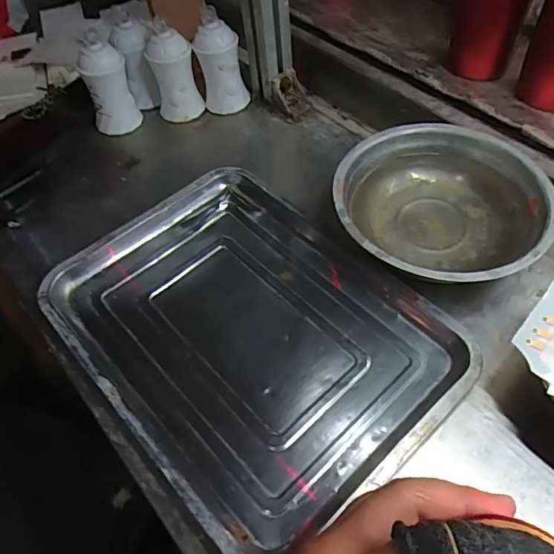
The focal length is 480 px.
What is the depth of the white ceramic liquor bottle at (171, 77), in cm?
60.1
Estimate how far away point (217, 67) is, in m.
0.575
